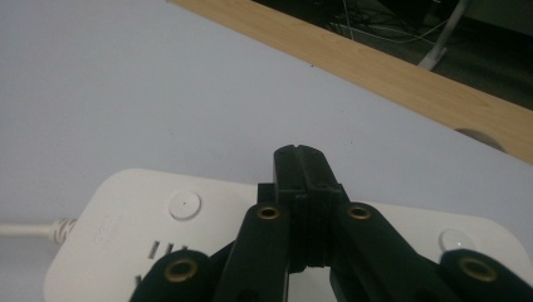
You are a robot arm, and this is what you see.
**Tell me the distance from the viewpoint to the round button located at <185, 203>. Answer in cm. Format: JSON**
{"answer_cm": 13}

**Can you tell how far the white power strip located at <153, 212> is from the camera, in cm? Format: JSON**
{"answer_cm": 13}

